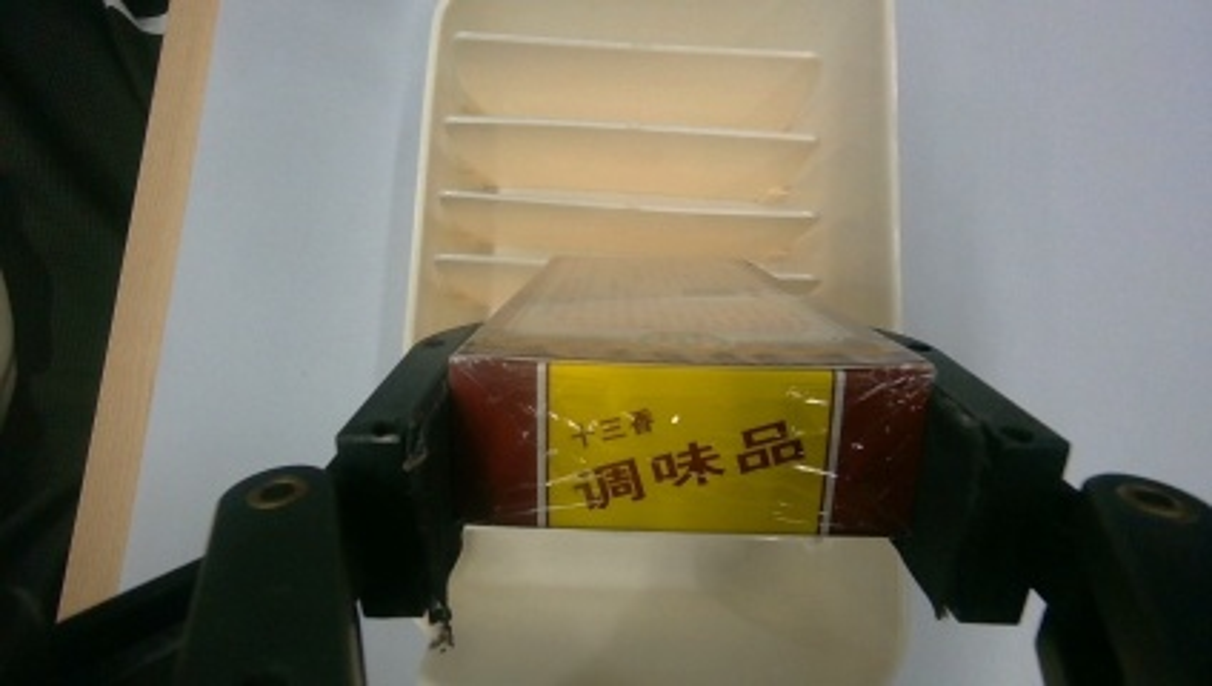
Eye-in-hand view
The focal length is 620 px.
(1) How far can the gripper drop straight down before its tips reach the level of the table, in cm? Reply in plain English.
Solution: I'd estimate 14.2 cm.
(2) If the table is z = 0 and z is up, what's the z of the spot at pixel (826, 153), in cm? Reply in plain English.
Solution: Its height is 6.4 cm.
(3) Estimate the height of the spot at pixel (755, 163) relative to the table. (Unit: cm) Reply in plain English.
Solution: Its height is 5.3 cm.
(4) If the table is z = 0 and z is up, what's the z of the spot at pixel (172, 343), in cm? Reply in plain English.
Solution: It's 0.0 cm up.
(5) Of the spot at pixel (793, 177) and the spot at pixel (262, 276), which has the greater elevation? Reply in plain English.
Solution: The spot at pixel (793, 177) is higher.
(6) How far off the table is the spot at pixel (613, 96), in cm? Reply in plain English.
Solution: Its height is 4.7 cm.
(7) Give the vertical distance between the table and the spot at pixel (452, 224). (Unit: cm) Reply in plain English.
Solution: Its height is 5.8 cm.
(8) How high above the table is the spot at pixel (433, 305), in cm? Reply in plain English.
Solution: Its height is 4.9 cm.
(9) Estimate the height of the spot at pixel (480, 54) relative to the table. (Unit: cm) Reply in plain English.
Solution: It's 6.0 cm up.
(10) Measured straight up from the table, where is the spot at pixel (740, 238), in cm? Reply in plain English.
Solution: Its height is 5.8 cm.
